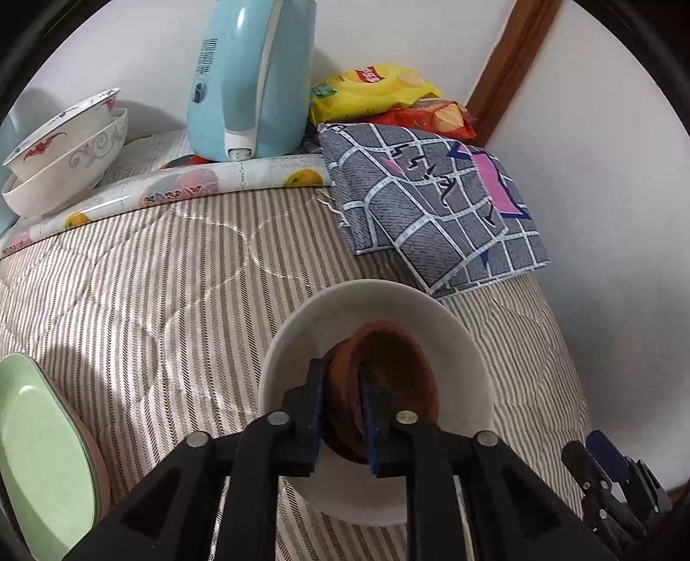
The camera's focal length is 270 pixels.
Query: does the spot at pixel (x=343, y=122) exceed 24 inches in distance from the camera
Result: no
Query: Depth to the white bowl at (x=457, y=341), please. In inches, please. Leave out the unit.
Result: 5.7
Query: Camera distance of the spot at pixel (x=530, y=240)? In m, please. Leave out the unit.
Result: 0.268
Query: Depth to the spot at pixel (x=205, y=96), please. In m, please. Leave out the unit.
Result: 0.176
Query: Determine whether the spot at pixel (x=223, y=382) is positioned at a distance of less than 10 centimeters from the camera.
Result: no
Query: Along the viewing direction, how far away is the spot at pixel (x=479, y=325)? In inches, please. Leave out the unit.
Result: 9.0
